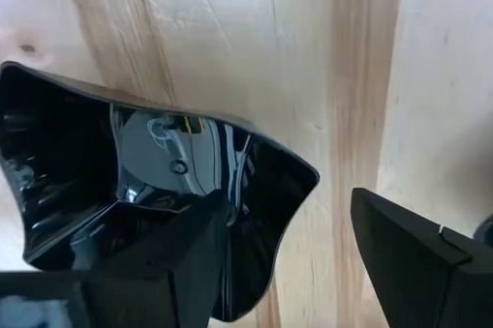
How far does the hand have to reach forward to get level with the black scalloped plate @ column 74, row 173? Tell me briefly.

Estimated 0.8 cm.

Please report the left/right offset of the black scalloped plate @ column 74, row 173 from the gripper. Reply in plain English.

Roughly 8.1 cm to the left for the black scalloped plate @ column 74, row 173.

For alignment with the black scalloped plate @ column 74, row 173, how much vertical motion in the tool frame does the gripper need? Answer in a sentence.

Shift 0.8 cm up to line up.

